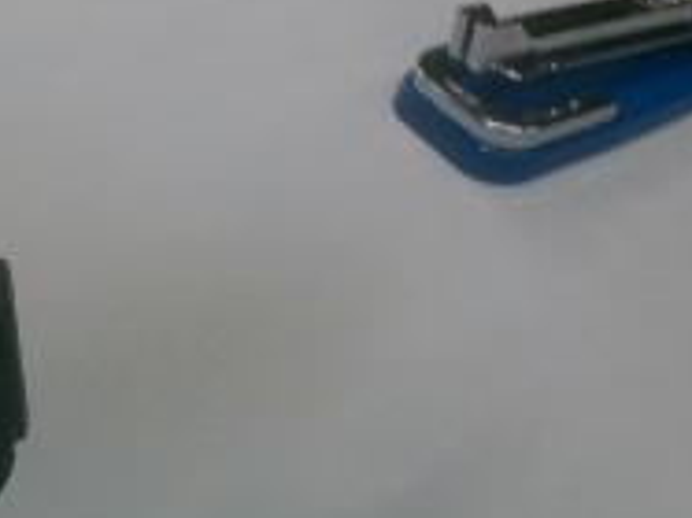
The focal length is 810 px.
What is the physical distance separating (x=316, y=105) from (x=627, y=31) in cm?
10.3

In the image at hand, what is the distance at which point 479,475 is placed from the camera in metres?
0.170

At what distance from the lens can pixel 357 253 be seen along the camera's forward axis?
215 mm

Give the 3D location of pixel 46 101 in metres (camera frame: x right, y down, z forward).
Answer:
(-0.098, -0.051, 0.255)

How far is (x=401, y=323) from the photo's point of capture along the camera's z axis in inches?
7.81

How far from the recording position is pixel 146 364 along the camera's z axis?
0.183 meters

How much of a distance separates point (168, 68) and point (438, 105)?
9.6 centimetres

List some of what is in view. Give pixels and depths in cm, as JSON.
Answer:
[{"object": "stapler", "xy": [630, 46], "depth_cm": 25.9}]

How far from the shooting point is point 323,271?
209 mm

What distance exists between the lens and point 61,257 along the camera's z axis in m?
0.205

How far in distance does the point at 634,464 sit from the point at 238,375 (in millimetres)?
88

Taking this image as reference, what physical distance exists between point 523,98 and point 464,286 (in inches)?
2.76

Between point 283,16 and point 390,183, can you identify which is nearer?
point 390,183

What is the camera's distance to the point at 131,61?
0.278 meters

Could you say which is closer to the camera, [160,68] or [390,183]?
[390,183]

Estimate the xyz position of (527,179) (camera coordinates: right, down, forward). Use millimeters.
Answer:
(53, -24, 242)

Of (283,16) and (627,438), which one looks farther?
(283,16)

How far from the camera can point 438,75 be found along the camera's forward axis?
0.825 feet
